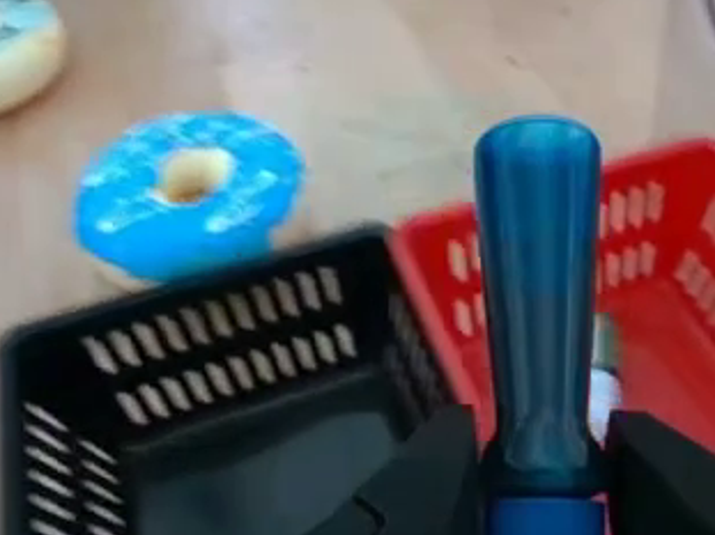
Q1. What's nearer the camera in this picture, the black basket at (187, 386) or the blue bottle at (536, 304)?
[A] the black basket
[B] the blue bottle
A1. [B] the blue bottle

Q2. Which is farther out, the surface at (506, 458) or the surface at (628, 281)?
[A] the surface at (628, 281)
[B] the surface at (506, 458)
A2. [A] the surface at (628, 281)

Q3. Depth to the surface at (79, 533), please.
[A] 20.6 centimeters
[B] 42.9 centimeters
A3. [A] 20.6 centimeters

